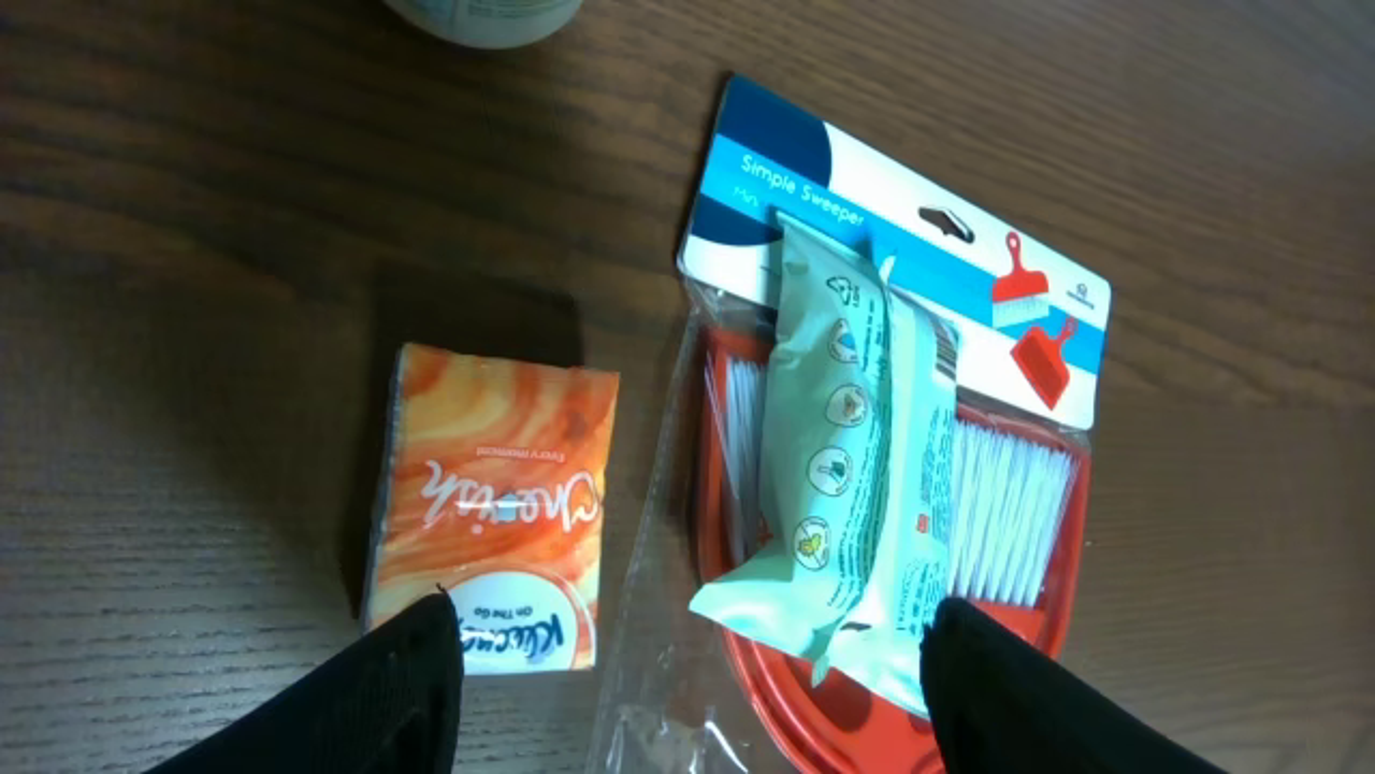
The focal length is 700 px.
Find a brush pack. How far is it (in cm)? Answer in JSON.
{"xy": [1010, 512], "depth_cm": 25.5}
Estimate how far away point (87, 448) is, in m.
0.15
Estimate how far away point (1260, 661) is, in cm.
35.1
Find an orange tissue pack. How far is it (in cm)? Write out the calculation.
Position in the image: (493, 517)
Edge pixels: (473, 676), (498, 358)
Size in the image = sqrt((498 - 473)**2 + (676 - 358)**2) = 319 px
Real size ~ 7.2 cm
Depth = focal length * real size / size in the image = 700 * 7.2 / 319 = 15.8 cm
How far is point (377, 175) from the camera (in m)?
0.18
